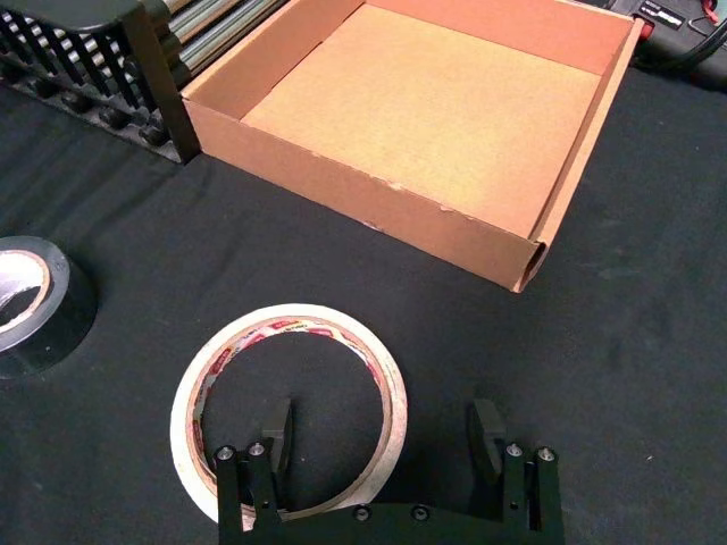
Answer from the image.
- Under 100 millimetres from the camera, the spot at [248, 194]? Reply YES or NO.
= NO
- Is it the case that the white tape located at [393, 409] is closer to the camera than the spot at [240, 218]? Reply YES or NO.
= YES
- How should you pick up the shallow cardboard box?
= Grip one of its side walls gently so the cardboard doesn't crush or bend.
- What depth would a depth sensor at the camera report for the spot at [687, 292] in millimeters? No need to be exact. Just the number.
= 214
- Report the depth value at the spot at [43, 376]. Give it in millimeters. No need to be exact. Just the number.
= 192
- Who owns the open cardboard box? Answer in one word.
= Unknown
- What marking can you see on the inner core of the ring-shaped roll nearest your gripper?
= Red printed markings
